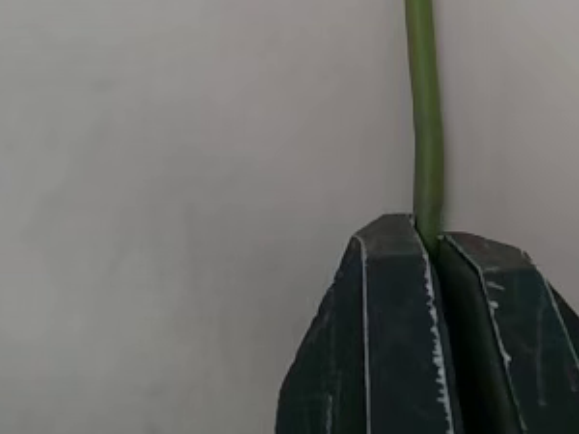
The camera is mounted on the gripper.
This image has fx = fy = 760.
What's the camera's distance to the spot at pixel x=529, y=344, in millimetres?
Around 66 mm.

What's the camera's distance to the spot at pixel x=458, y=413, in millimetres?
Around 61 mm.

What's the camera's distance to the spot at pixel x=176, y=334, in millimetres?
Around 108 mm.

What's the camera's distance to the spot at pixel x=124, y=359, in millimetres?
Around 107 mm.

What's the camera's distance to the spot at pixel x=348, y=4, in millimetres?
Around 121 mm.

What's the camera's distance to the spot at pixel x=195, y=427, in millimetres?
Around 104 mm.

